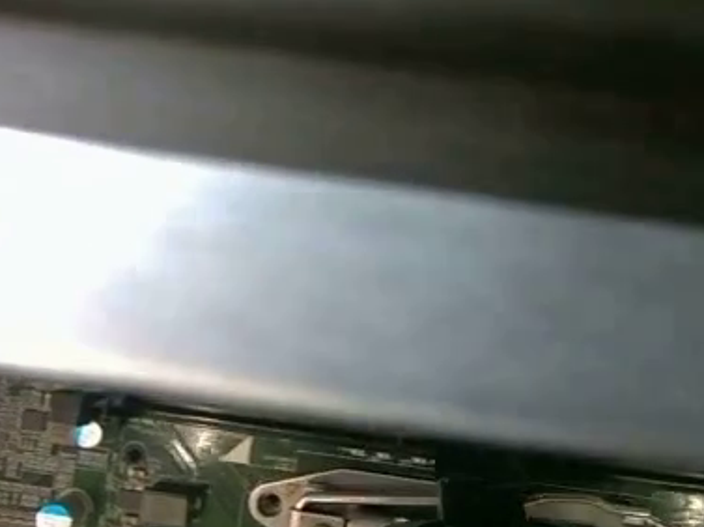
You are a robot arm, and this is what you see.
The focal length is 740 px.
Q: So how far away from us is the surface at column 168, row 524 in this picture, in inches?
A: 6.8
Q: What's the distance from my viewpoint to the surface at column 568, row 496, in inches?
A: 6.5
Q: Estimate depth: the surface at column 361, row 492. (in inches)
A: 6.7
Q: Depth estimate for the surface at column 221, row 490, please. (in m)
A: 0.177
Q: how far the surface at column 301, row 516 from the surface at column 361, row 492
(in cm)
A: 1.4
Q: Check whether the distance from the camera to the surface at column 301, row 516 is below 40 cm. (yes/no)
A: yes
